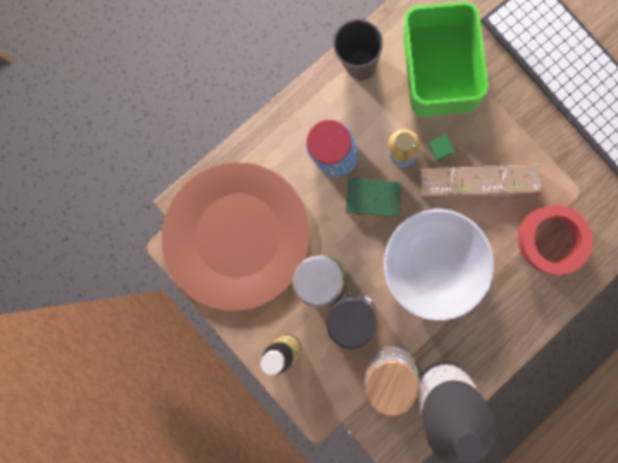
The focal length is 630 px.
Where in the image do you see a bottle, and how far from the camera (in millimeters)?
(281, 355), 919 millimeters

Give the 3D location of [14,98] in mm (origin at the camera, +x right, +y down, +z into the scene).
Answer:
(-820, -377, 1867)

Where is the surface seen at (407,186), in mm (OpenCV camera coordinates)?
(163, -74, 1037)

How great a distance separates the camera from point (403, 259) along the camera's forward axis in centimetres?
102.1

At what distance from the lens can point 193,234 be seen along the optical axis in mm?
1073

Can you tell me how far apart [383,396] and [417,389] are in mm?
49

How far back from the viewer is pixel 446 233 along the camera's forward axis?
1015mm

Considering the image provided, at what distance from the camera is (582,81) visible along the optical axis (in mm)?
990

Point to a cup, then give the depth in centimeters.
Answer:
(358, 47), 103.7 centimeters

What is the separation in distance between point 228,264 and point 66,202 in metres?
0.94

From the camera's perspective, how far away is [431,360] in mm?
1023

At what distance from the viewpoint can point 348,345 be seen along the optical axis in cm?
93.0

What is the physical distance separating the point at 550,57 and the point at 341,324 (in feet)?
1.83

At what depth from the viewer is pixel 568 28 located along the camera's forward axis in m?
1.00

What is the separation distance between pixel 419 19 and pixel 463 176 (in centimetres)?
27.2

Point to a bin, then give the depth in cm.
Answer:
(444, 59), 103.4 cm

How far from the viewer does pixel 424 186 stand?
1.00 meters
